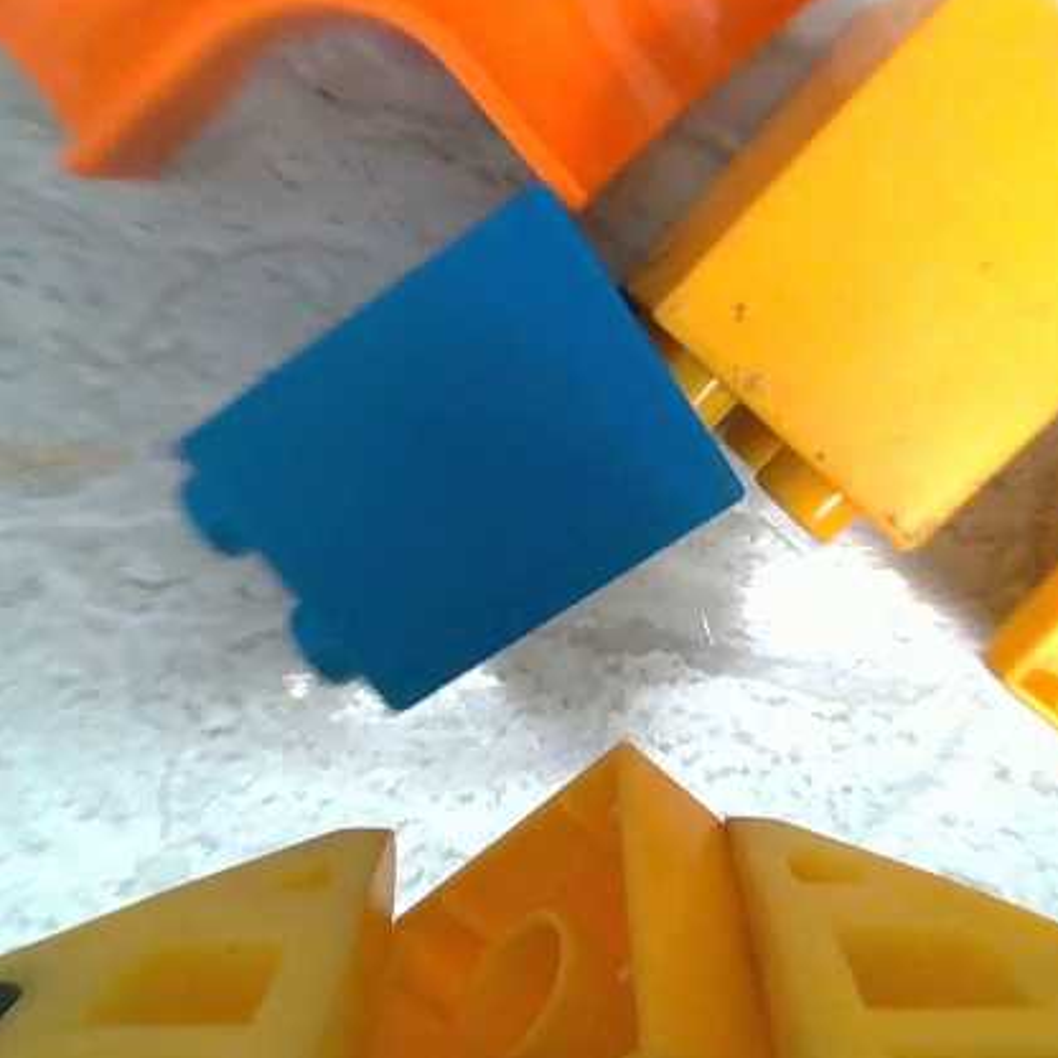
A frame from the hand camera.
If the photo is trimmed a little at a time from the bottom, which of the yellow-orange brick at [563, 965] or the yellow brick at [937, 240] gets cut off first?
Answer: the yellow-orange brick
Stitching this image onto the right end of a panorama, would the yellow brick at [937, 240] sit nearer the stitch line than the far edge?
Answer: no
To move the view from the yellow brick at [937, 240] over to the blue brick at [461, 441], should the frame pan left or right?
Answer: left
